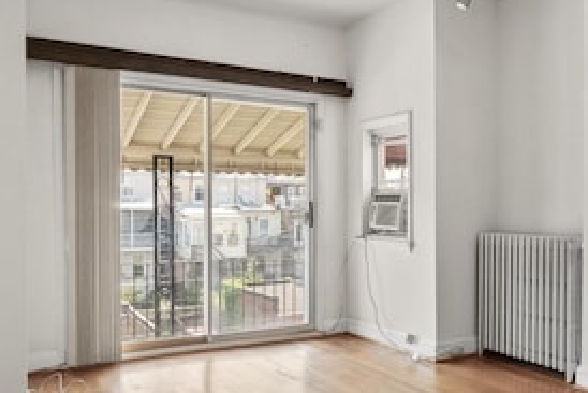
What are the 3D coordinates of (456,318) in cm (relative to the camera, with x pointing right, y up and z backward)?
(128, -97, -478)

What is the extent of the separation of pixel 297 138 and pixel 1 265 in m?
2.99

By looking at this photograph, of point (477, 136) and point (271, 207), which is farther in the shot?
point (271, 207)

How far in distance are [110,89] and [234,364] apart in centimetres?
229

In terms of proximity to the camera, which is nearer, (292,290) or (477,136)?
(477,136)

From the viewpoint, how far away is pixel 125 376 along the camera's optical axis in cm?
478

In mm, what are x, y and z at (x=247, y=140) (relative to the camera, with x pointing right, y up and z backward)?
(-355, 496, -5885)

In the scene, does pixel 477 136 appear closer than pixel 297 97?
Yes

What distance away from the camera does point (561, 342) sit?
3.98 m

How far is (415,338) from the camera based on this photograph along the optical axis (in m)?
4.96

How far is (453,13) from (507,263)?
1987mm

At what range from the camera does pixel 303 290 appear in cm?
601

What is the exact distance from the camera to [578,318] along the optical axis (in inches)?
153

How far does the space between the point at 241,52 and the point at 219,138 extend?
2.50 feet

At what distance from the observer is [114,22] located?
5.33 meters

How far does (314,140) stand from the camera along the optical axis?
6007 mm

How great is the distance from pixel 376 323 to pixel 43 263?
2.59m

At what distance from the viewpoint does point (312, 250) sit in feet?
19.5

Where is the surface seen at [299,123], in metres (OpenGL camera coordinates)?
(0.10, 0.68, -6.04)

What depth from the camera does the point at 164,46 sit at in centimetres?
547

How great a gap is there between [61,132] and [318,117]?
208 centimetres
